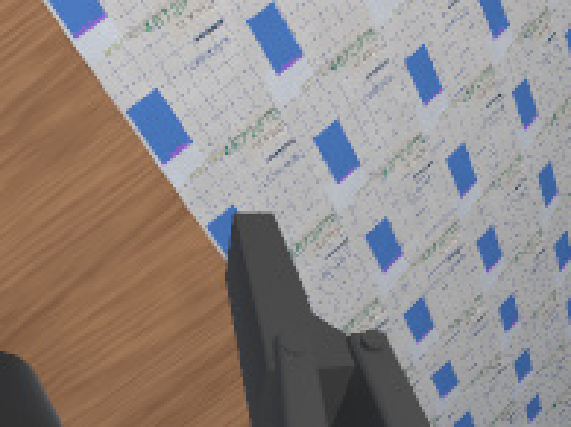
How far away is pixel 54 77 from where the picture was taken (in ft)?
0.81

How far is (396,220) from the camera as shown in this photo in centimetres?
148.1

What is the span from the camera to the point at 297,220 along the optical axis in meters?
1.33

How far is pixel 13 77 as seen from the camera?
0.782ft
